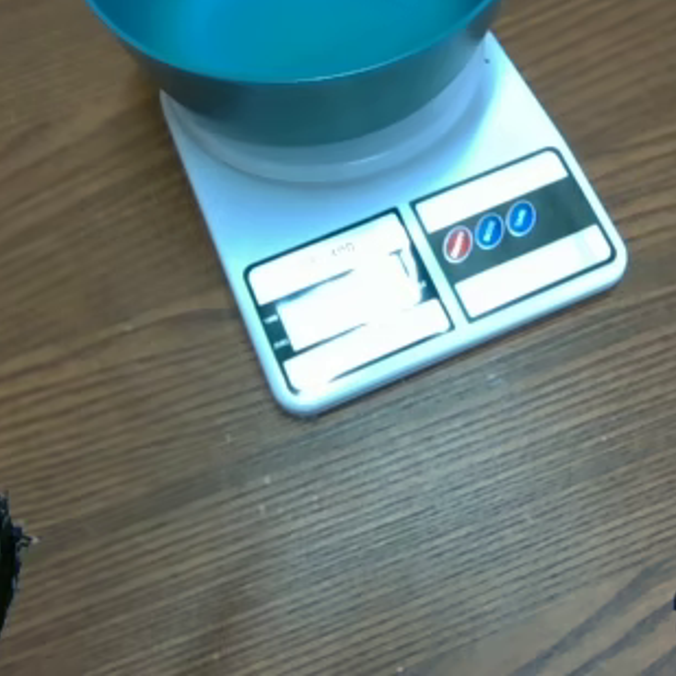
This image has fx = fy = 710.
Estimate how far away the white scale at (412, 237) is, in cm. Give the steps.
Actual size ≈ 15.0 cm
Edges: (224, 261), (555, 129)
Size in the image = √((555 - 224)² + (261 - 129)²) = 356 px
Distance = focal length · actual size / size in the image = 710 · 15.0 / 356 = 29.9 cm
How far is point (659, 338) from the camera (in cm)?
28.7
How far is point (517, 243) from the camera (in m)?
0.29
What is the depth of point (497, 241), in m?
0.29
